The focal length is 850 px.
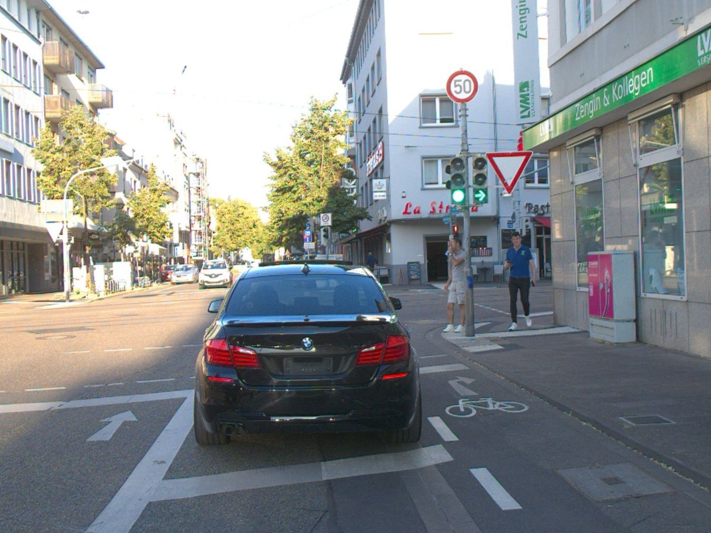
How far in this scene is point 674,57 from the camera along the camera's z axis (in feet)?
34.5

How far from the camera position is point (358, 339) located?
20.0 ft

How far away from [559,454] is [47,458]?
3.99 metres

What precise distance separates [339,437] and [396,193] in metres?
37.8

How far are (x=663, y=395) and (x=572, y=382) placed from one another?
47.9 inches

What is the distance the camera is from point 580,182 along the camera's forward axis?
598 inches

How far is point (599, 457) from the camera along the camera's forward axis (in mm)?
6439

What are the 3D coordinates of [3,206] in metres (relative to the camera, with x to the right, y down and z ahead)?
(-17.74, -2.87, 42.17)

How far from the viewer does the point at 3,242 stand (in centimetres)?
4207

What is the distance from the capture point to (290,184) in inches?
1865

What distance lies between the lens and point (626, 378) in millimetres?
9444

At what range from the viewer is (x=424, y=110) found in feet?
148

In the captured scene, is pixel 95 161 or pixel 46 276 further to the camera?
pixel 46 276

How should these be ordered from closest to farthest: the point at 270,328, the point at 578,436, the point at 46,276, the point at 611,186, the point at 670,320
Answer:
the point at 270,328 → the point at 578,436 → the point at 670,320 → the point at 611,186 → the point at 46,276

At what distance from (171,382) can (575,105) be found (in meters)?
8.05

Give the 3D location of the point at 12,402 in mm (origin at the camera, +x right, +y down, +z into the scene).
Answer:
(-3820, 1453, 9328)

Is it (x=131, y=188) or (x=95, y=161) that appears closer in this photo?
(x=95, y=161)

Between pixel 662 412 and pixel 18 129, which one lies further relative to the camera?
pixel 18 129

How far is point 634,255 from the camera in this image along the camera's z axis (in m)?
12.8

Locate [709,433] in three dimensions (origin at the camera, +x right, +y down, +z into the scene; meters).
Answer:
(2.70, 1.22, 6.62)

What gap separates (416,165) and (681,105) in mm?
33422

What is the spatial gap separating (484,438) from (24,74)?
44958 mm

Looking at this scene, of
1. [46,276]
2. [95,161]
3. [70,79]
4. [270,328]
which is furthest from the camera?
[70,79]
